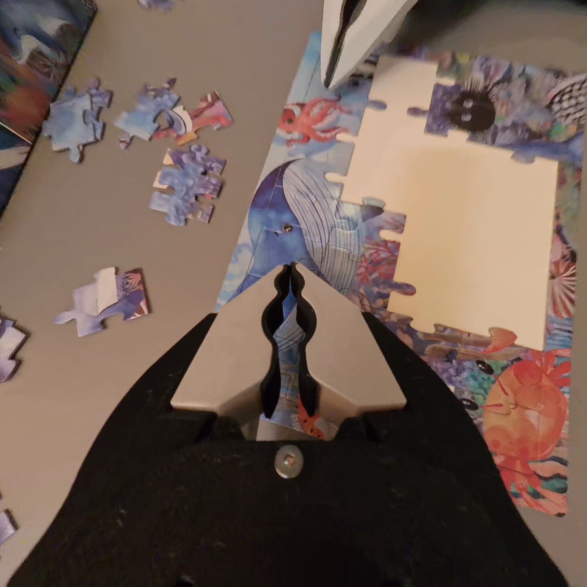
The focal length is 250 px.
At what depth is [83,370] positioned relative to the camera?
0.515 feet

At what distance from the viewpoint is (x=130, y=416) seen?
6.2 centimetres

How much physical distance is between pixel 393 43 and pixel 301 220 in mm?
174

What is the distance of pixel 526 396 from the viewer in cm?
14.2

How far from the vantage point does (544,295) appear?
15.4 centimetres

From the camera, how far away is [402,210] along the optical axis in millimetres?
171

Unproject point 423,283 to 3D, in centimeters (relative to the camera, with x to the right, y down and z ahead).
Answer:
(8.4, -0.7, 15.9)

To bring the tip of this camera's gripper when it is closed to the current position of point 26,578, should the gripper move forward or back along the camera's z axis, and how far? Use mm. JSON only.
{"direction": "back", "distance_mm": 113}

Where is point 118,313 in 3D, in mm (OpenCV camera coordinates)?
(-116, 14, 164)

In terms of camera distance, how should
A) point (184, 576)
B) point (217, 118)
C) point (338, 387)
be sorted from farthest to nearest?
1. point (217, 118)
2. point (338, 387)
3. point (184, 576)

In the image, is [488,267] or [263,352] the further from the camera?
[488,267]

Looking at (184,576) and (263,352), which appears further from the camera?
(263,352)

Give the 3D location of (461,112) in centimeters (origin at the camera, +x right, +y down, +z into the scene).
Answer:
(12.6, -13.6, 18.5)

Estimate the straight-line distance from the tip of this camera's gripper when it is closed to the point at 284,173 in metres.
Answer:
0.080

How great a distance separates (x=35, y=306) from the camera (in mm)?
167

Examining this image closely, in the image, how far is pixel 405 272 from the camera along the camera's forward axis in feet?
0.529

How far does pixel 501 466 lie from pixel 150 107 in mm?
342

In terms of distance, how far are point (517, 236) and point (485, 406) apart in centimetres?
11.1

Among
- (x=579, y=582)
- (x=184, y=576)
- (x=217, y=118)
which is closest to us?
(x=184, y=576)

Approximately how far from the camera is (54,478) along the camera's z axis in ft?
0.472

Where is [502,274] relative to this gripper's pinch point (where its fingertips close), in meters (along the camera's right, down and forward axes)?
(0.134, 0.002, 0.005)

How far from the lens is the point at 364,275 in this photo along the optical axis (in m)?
0.162

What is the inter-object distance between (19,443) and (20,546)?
0.176 ft

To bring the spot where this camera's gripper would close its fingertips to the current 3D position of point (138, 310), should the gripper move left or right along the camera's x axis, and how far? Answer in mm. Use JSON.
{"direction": "left", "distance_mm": 102}

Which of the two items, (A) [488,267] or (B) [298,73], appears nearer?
(A) [488,267]

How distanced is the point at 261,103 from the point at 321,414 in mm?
227
